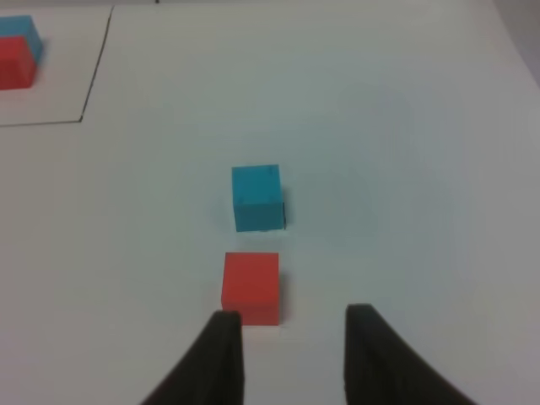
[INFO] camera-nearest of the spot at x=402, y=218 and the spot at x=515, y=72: spot at x=402, y=218
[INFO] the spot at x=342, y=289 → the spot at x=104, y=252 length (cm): 20.1
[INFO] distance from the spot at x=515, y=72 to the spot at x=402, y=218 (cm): 25.0
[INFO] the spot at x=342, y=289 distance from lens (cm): 40.4
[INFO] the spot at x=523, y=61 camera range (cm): 57.7
